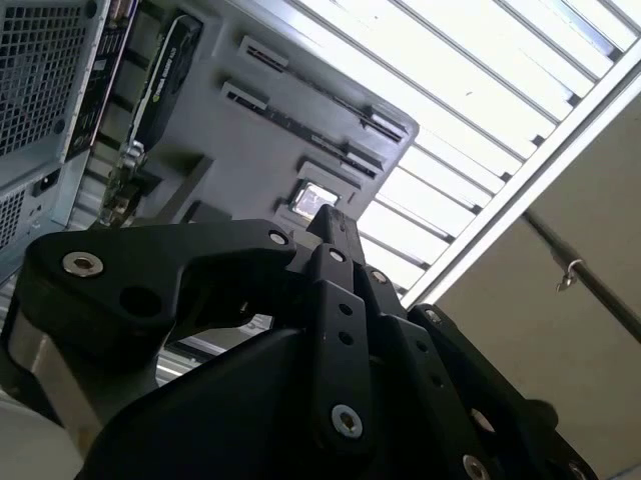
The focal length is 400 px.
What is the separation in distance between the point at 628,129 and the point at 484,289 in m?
0.629

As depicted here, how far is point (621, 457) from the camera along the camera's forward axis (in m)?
1.960

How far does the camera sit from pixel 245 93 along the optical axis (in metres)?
0.302

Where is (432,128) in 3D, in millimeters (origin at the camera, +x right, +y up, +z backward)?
(97, 96, -342)

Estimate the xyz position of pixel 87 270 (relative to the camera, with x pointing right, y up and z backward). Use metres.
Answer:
(-0.041, -0.006, -0.069)

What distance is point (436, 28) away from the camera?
0.302 meters

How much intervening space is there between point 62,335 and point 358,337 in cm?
5.5

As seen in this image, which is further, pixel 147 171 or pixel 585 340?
pixel 585 340

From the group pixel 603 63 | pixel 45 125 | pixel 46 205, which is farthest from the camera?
pixel 46 205

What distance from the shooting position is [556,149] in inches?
13.95

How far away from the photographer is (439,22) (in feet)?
0.982

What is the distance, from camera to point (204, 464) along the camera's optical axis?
0.177 feet

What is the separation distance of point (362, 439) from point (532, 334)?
1.679 meters

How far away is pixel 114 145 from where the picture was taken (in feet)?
1.152

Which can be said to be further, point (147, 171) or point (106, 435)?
point (147, 171)

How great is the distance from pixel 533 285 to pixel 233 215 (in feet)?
4.310

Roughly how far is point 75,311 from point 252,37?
0.270 m

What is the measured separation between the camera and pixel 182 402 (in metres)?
0.061

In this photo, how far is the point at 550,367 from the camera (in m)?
1.600

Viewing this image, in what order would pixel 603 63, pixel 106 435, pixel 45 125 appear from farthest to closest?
pixel 603 63 → pixel 45 125 → pixel 106 435

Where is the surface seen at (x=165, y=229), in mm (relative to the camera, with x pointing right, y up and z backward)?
(-36, 2, -91)

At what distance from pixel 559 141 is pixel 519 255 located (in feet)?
3.500
